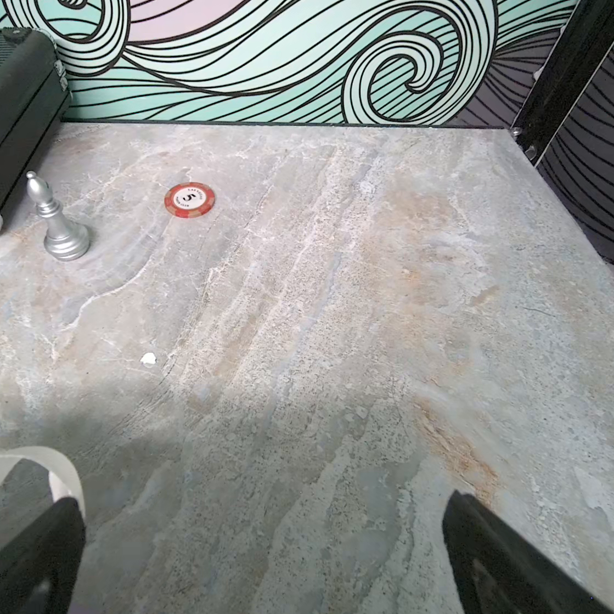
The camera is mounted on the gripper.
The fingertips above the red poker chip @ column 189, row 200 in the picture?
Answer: no
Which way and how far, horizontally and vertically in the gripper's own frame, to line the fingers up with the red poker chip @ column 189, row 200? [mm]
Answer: left 58 millimeters and up 23 millimeters
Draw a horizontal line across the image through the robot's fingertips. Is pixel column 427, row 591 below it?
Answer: yes
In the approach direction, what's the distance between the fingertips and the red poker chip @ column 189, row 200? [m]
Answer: 0.251 meters
